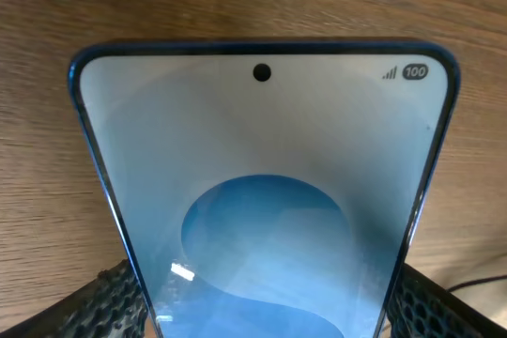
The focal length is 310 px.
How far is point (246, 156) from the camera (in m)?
0.067
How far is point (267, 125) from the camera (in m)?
0.064
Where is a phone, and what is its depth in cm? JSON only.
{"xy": [266, 141], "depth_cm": 6.6}
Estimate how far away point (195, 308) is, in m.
0.088
